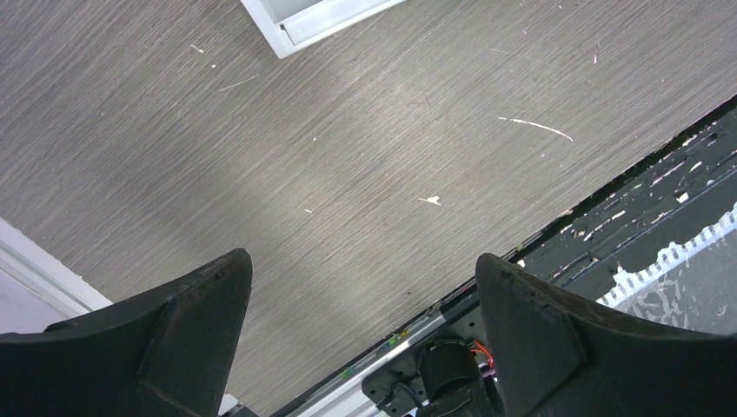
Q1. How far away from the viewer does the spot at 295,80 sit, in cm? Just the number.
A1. 32

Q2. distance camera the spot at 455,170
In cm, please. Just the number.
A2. 36

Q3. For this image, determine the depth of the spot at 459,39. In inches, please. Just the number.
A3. 13

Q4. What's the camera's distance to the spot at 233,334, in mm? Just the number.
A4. 129

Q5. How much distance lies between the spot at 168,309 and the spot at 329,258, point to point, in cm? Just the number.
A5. 30

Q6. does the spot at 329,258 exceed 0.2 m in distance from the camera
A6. yes

